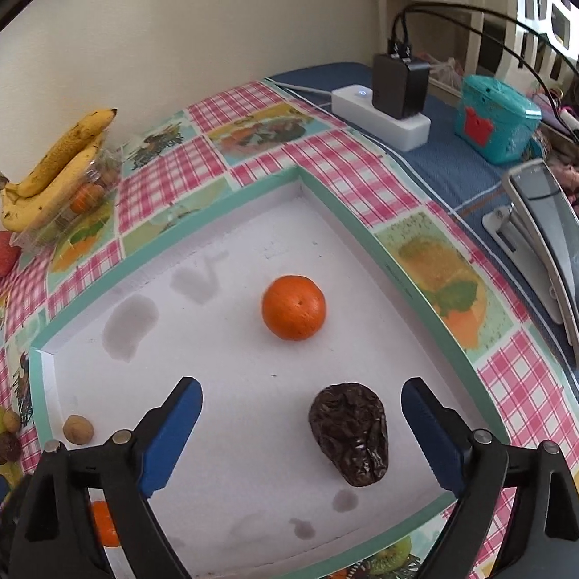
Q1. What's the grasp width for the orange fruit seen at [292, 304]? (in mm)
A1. 34 millimetres

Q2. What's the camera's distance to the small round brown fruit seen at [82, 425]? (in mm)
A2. 138 millimetres

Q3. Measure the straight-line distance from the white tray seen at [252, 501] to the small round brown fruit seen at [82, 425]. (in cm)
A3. 13 centimetres

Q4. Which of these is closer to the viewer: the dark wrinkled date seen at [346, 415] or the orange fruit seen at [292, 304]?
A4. the dark wrinkled date

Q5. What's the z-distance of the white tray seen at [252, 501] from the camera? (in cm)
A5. 13 centimetres

